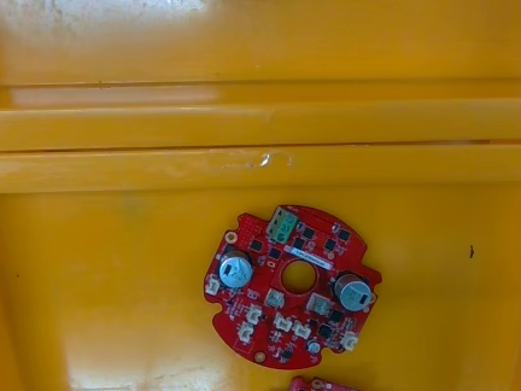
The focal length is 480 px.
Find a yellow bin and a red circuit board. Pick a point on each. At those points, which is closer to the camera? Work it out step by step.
Yellow bin: at (425, 74), depth ≈ 22.9 cm
Red circuit board: at (264, 321), depth ≈ 25.8 cm
Compare the depths: 22.9 < 25.8
Closer: yellow bin
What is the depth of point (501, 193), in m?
0.252
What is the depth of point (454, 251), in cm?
26.3
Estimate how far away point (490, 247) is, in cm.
26.3
